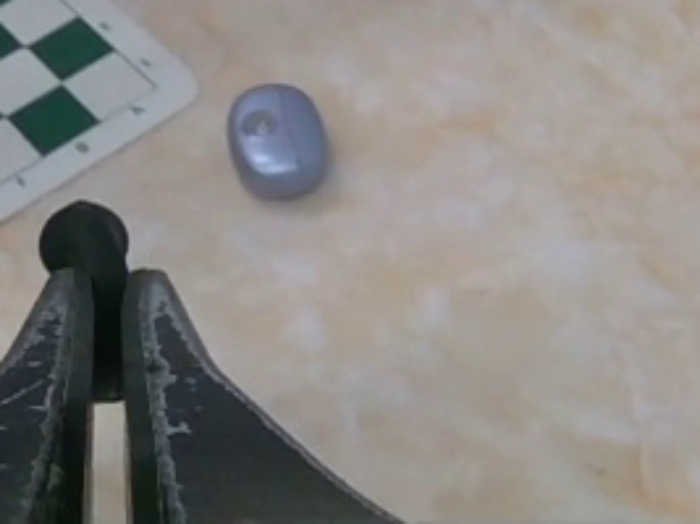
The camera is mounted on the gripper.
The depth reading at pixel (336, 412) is 50.4cm.
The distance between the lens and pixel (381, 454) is 49.4cm.
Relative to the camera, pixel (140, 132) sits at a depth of 58.3cm.
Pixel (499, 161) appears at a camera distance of 58.9cm.
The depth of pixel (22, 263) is 53.3cm.
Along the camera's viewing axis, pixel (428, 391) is 51.3cm out.
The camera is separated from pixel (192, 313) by 52.6cm.
